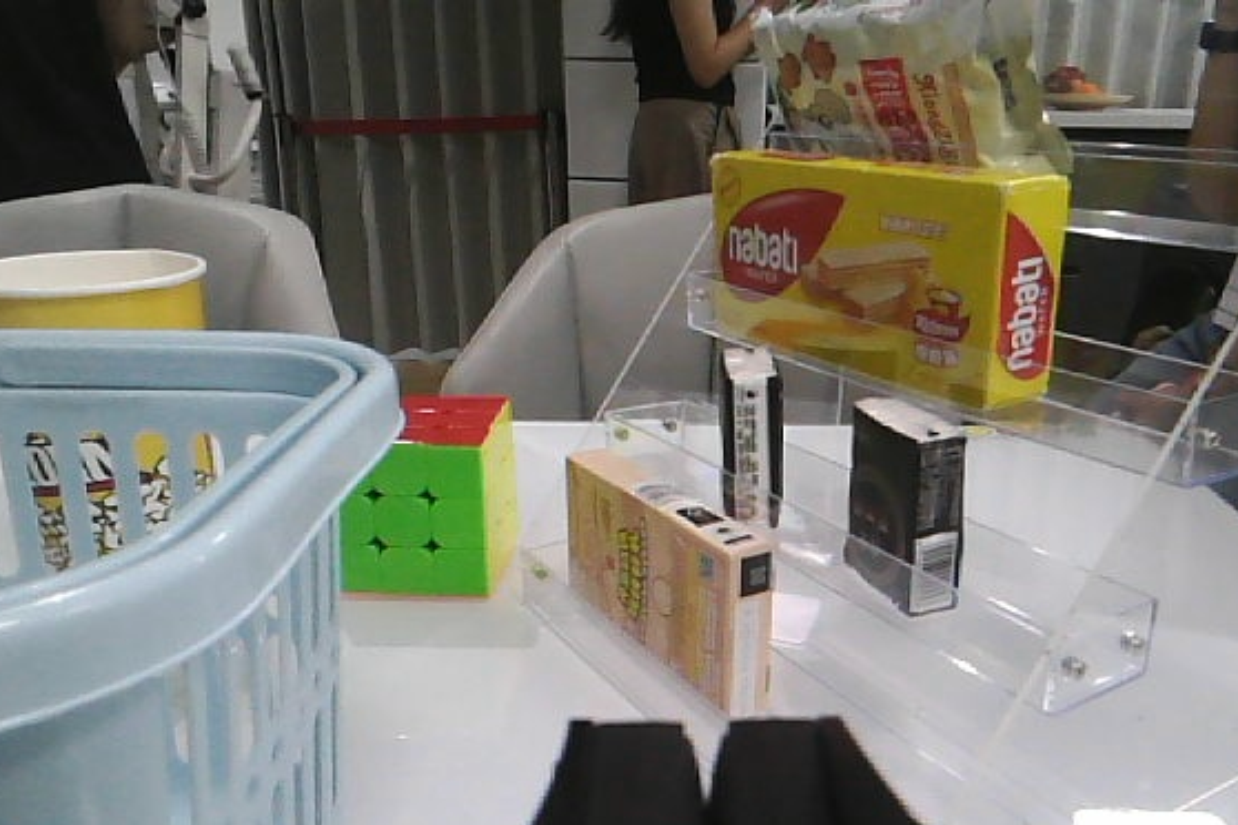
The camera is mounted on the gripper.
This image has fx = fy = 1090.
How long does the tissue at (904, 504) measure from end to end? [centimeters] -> Best guess, 7.8 centimeters.
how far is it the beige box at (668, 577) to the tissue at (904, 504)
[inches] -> About 5.2 inches apart.
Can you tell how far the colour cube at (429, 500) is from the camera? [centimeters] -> That's 57.9 centimeters.
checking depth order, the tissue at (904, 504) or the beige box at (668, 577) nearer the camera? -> That would be the tissue.
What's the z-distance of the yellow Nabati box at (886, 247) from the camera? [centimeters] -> Roughly 46.7 centimeters.
